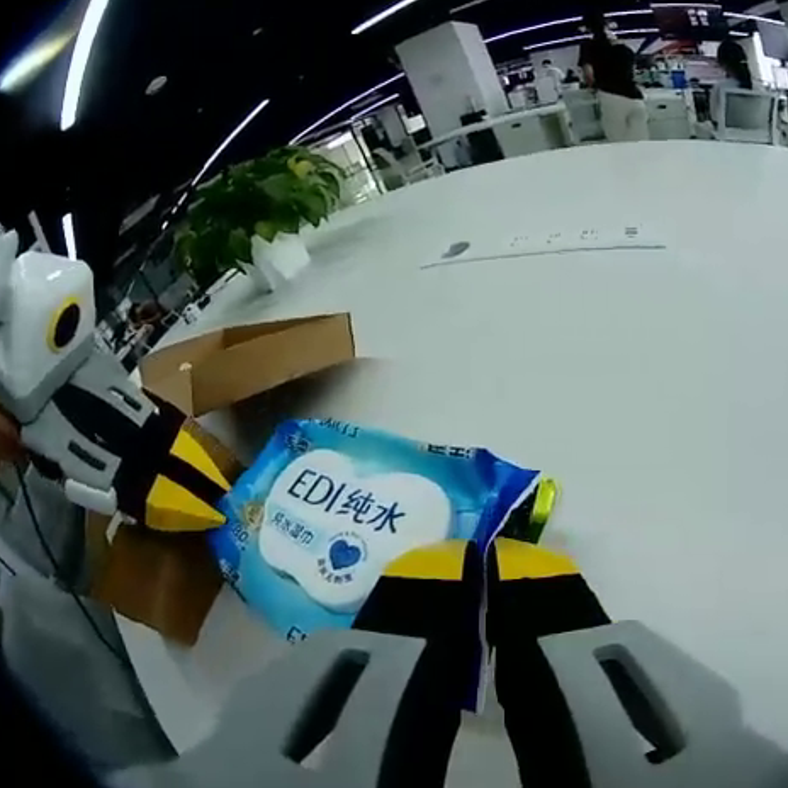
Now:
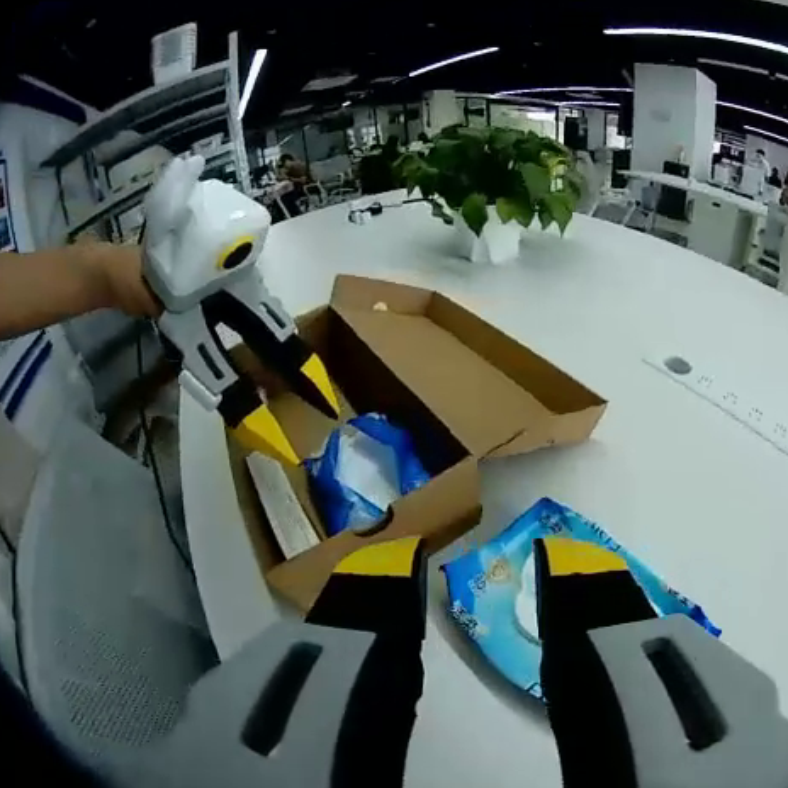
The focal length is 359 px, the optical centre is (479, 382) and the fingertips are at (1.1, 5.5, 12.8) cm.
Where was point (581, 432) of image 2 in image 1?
[341, 353]
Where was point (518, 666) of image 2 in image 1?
[278, 607]
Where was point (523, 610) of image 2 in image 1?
[266, 543]
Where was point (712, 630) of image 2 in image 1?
[511, 471]
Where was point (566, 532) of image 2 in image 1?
[311, 445]
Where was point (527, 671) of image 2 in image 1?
[285, 611]
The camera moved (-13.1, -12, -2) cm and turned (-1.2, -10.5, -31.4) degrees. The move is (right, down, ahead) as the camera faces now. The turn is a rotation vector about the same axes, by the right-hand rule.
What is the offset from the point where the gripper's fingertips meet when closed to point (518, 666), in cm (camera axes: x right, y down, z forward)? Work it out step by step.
Same point in image 1: (278, 607)
Lens distortion: too large to triangulate
Estimated depth ≈ 15.8 cm
Right of the camera ≈ 2.3 cm
Down from the camera ≈ 16.4 cm
Offset = (right, down, depth) - fingertips = (2.3, 16.4, 15.8) - (1.1, 5.5, 12.8) = (1.2, 10.9, 3.0) cm
Between the fingers? no
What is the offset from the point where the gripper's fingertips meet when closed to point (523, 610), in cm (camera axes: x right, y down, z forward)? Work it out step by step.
Same point in image 1: (266, 543)
Lens distortion: too large to triangulate
Estimated depth ≈ 18.4 cm
Right of the camera ≈ 2.7 cm
Down from the camera ≈ 13.8 cm
Offset = (right, down, depth) - fingertips = (2.7, 13.8, 18.4) - (1.1, 5.5, 12.8) = (1.6, 8.3, 5.6) cm
Between the fingers? no
